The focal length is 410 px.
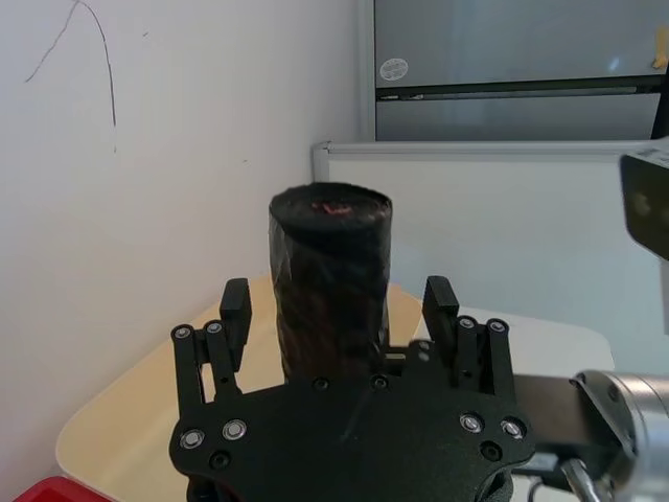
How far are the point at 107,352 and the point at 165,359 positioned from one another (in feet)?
0.208

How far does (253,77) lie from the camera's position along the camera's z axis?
0.627 m

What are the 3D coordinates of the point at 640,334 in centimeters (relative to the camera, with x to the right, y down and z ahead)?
(56.0, 14.8, 74.2)

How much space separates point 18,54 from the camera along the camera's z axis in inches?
12.95

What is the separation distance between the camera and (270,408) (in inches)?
4.42

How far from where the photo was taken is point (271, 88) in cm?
67.7

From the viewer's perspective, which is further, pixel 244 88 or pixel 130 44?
pixel 244 88

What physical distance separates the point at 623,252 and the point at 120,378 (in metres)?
0.798

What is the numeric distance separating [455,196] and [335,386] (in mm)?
710

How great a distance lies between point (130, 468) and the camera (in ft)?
1.294

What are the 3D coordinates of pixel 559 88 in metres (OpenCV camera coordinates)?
(0.571, -0.415, 1.029)

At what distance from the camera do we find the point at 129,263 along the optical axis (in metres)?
0.460

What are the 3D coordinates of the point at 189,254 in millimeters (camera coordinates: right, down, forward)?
(-192, 2, 549)

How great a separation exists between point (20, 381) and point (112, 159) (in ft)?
0.733

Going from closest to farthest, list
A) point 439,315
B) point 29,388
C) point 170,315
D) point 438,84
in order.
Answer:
point 439,315
point 29,388
point 170,315
point 438,84

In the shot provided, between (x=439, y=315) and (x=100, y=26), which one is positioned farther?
(x=100, y=26)

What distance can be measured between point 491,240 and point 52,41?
70.5cm

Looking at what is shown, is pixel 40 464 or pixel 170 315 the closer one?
pixel 40 464

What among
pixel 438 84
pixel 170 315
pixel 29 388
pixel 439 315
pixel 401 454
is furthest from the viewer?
pixel 438 84

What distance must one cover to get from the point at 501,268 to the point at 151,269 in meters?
0.614

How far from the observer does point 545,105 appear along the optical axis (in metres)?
1.049

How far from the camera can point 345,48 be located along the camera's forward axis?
0.952 metres

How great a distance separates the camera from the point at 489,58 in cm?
105.0
